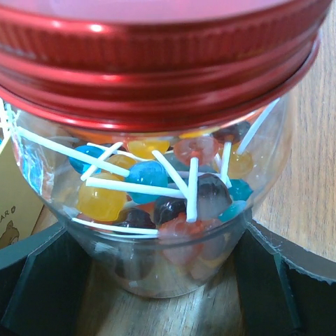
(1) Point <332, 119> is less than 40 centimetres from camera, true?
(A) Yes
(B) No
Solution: (A) Yes
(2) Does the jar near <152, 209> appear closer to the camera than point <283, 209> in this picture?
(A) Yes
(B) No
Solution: (A) Yes
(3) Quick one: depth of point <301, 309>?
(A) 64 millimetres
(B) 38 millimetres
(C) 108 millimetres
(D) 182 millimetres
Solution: (A) 64 millimetres
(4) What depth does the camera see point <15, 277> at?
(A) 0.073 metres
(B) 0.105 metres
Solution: (A) 0.073 metres
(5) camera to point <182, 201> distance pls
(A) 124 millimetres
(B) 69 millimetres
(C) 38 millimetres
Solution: (B) 69 millimetres
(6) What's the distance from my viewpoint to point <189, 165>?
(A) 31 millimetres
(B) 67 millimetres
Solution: (B) 67 millimetres
